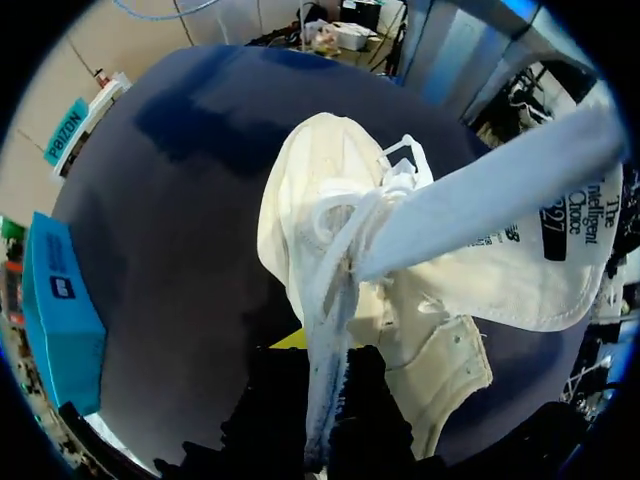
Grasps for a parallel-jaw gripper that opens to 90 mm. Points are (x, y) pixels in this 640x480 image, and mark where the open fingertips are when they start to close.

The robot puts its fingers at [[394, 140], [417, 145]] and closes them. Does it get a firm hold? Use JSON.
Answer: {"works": true}

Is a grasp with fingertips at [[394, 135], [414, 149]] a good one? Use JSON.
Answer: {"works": true}

